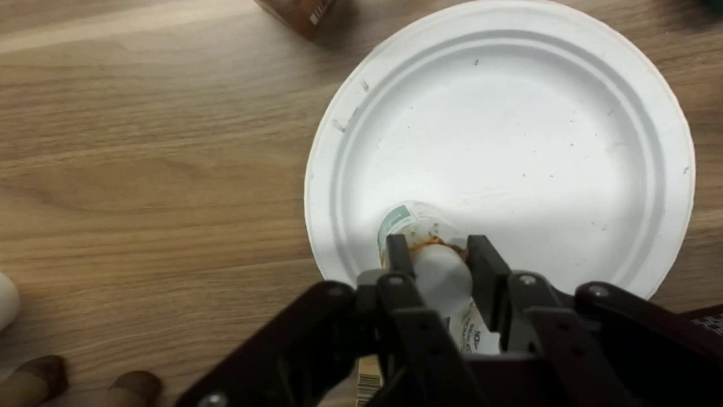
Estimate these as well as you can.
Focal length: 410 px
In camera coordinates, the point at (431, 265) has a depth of 16.3 cm.
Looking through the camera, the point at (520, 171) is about 25.2 cm away.
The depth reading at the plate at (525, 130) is 24.6 cm.
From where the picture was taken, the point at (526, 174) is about 25.2 cm away.
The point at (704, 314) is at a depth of 25.8 cm.
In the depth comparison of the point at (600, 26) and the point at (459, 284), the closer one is the point at (459, 284).
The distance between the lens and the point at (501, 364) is 9.3 cm.
